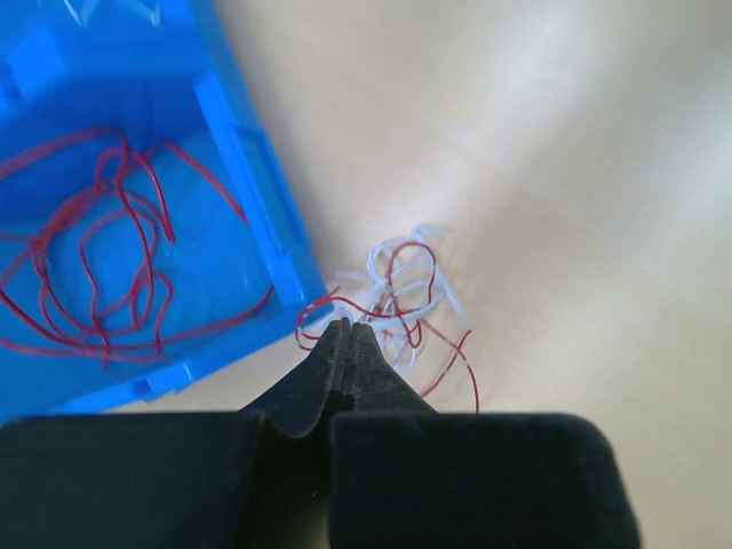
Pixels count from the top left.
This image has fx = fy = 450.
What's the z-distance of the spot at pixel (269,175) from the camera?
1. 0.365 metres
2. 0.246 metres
2
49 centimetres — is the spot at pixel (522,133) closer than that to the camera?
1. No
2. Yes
2
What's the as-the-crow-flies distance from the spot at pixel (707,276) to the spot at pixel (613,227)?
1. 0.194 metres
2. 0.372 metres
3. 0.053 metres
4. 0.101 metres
3
